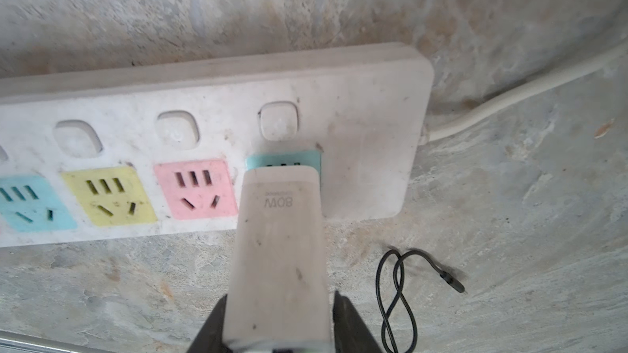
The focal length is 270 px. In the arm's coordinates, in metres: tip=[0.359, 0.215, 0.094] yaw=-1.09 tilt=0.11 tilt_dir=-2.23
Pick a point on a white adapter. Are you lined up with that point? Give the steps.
White adapter: at (280, 242)
Spot straight below the gripper: (281, 170)
Error right in the picture ≈ -0.002 m
Error up in the picture ≈ 0.027 m, ignoring height (the point only appears below the landing spot because of the viewpoint)
Picture right, in the arm's axes = (cos(yaw), sin(yaw)) = (cos(-1.09), sin(-1.09)) = (0.462, -0.887)
Picture up, in the arm's axes = (-sin(yaw), cos(yaw)) = (0.887, 0.462)
Move = error right × picture right + error up × picture up = -0.002 × (0.462, -0.887) + 0.027 × (0.887, 0.462) = (0.023, 0.014) m
Goal = tip + move = (0.359, 0.215) + (0.023, 0.014) = (0.382, 0.229) m
Length of the move = √(0.023² + 0.014²) = 0.027 m
Lined up (within 0.02 m)? 0.027 ≥ 0.02, so no
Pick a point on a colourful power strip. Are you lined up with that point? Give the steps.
Colourful power strip: at (369, 153)
Spot straight below the gripper: (281, 170)
Error right in the picture ≈ 0.039 m
Error up in the picture ≈ 0.032 m
Picture right, in the arm's axes = (cos(yaw), sin(yaw)) = (cos(-1.09), sin(-1.09)) = (0.462, -0.887)
Picture up, in the arm's axes = (-sin(yaw), cos(yaw)) = (0.887, 0.462)
Move = error right × picture right + error up × picture up = 0.039 × (0.462, -0.887) + 0.032 × (0.887, 0.462) = (0.046, -0.020) m
Goal = tip + move = (0.359, 0.215) + (0.046, -0.020) = (0.405, 0.195) m
Length of the move = √(0.046² + (-0.020)²) = 0.050 m
Lined up (within 0.02 m)? 0.050 ≥ 0.02, so no
